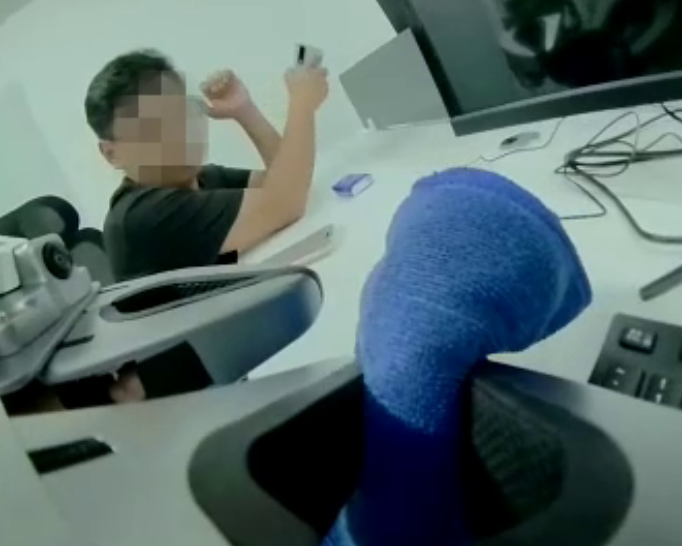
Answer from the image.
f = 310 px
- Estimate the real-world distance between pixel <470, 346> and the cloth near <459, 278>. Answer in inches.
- Roughly 0.8 in.
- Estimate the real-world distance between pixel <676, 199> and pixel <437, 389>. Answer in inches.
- Roughly 10.1 in.
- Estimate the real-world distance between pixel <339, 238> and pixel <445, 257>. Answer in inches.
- Roughly 14.5 in.
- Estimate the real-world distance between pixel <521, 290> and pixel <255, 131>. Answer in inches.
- Roughly 30.2 in.
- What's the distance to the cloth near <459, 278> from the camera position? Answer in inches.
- Looks like 3.3 in.
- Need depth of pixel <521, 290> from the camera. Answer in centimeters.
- It's about 8.4 cm away.
